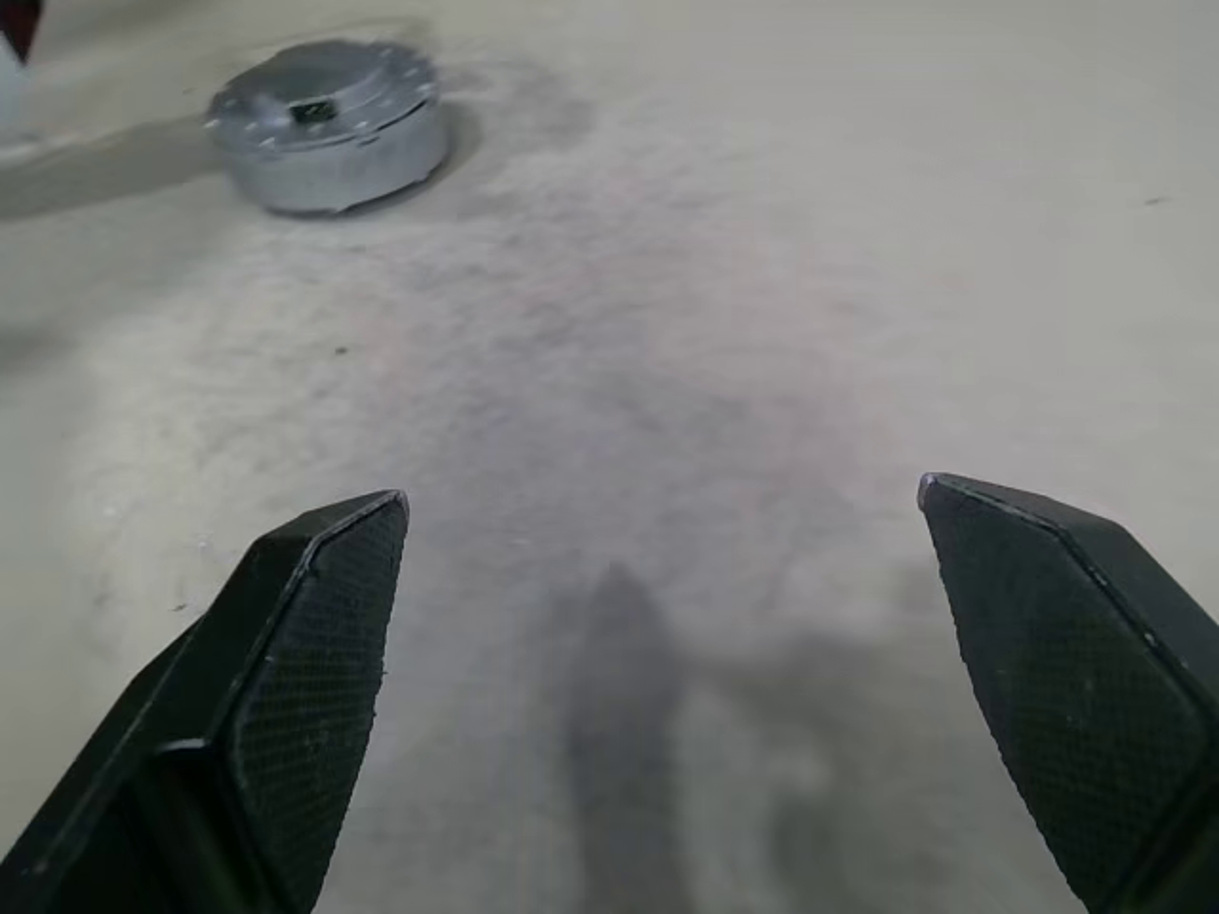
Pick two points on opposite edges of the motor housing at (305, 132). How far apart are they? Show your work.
Actual size ≈ 8.7 cm
Edge pixels: (221, 161), (439, 88)
Size in pixels = √((439 - 221)² + (161 - 88)²) = 230 px
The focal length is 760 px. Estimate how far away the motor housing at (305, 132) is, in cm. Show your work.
Depth = focal length · actual size / size in pixels = 760 · 8.7 / 230 = 28.7 cm
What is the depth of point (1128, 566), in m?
0.069
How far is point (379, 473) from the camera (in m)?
0.202
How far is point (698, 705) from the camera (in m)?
0.151
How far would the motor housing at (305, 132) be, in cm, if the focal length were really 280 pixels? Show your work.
Depth = focal length · actual size / size in pixels = 280 · 8.7 / 230 = 10.6 cm
